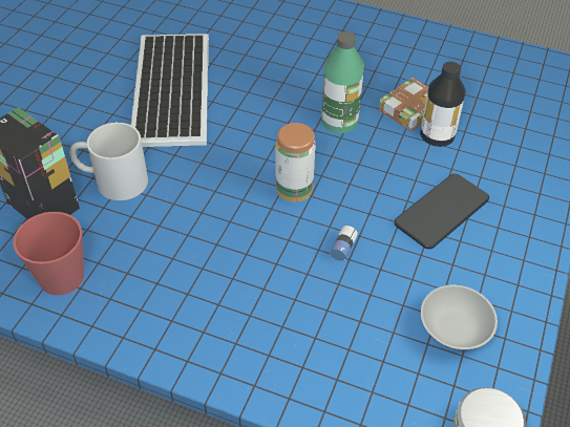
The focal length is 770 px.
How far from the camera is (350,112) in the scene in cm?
131.4

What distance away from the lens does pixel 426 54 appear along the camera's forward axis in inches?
58.92

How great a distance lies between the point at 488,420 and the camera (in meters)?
0.961

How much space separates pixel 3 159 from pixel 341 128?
0.553 metres

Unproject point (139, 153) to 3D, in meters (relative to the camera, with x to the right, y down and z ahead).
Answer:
(-0.225, -0.093, 1.198)

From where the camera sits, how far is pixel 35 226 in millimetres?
1100

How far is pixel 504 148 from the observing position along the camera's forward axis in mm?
1327

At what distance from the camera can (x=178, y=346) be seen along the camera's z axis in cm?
106.6

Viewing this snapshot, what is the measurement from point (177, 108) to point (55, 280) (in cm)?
41.4

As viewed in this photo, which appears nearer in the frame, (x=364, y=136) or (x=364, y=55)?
(x=364, y=136)

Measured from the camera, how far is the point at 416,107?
1.351 meters

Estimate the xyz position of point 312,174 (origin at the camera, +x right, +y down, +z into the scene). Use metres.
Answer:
(0.043, -0.061, 1.210)

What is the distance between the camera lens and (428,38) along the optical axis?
153.0 centimetres

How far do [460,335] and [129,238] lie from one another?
51.2 centimetres

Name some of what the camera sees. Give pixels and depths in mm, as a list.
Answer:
- jar (295, 162): 1165 mm
- can (489, 423): 958 mm
- battery (343, 242): 1155 mm
- keyboard (171, 90): 1391 mm

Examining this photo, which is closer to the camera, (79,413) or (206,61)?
(206,61)

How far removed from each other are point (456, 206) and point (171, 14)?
2.385 ft
